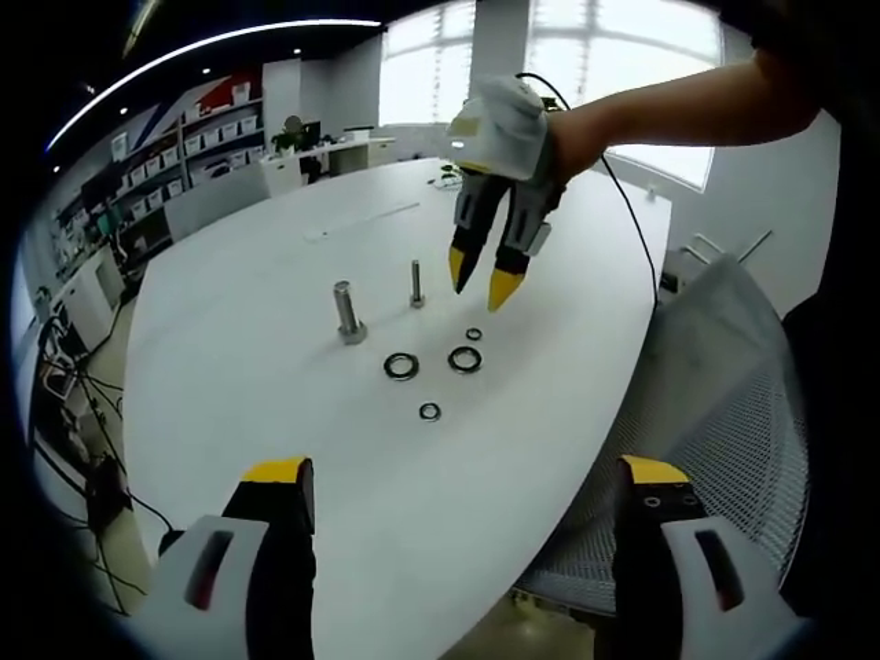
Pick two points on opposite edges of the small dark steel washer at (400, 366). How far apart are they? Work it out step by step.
Physical span ≈ 3.4 cm
Edge pixels: (384, 366), (418, 366)
Span in the image = 418 - 384 = 34 px
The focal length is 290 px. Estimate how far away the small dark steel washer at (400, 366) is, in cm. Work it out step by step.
Depth = focal length · physical span / span in the image = 290 · 3.4 / 34 = 29.0 cm
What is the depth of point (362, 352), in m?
0.291
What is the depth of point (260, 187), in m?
0.793
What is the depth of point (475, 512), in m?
0.180
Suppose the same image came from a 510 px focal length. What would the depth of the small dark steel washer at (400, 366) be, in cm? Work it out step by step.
Depth = focal length · physical span / span in the image = 510 · 3.4 / 34 = 51.0 cm
